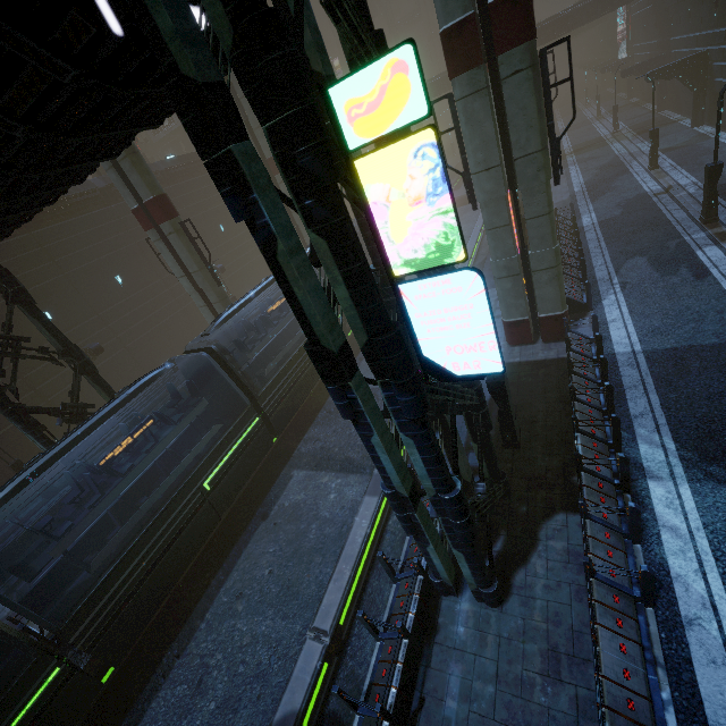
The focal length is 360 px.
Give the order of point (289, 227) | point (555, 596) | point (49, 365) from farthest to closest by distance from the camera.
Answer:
point (49, 365) > point (555, 596) > point (289, 227)

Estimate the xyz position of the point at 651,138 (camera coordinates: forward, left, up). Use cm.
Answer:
(2356, -1874, 1454)

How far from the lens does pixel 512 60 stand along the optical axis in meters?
9.45

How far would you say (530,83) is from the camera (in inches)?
377

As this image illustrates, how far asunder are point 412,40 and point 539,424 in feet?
34.1

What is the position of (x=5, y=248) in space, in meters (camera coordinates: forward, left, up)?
(21.83, 21.52, 6.86)

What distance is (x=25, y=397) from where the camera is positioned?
72.1ft

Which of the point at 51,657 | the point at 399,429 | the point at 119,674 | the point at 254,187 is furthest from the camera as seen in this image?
the point at 119,674

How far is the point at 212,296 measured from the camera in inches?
758

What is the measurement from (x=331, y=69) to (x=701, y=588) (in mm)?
10658

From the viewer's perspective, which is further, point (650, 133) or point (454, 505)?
point (650, 133)

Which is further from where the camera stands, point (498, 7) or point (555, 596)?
point (498, 7)

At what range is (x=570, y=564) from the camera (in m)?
7.59

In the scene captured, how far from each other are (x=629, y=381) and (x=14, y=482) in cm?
1689

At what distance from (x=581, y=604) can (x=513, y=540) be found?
5.51 feet

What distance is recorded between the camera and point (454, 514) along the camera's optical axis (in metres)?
5.89

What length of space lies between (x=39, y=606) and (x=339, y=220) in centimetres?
1385

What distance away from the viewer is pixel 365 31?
448 centimetres

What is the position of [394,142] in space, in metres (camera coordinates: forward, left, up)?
(3.10, -0.27, 1.88)

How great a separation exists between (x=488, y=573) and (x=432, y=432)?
153 inches

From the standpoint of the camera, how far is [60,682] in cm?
852

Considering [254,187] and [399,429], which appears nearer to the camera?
[254,187]

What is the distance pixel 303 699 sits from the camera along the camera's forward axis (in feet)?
25.4
